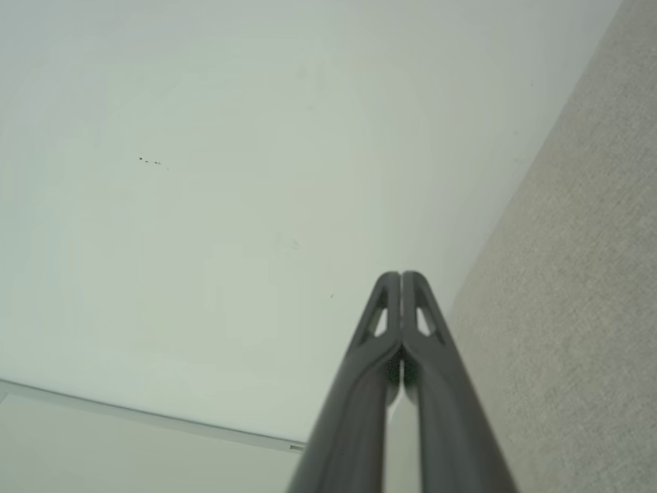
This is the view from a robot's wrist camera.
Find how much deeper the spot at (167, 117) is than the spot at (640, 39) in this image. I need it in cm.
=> approx. 43.1 centimetres
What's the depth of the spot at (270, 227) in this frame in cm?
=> approx. 74.8 centimetres
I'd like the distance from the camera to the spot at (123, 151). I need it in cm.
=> approx. 72.6 centimetres
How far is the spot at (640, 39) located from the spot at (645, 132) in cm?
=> approx. 8.4 centimetres
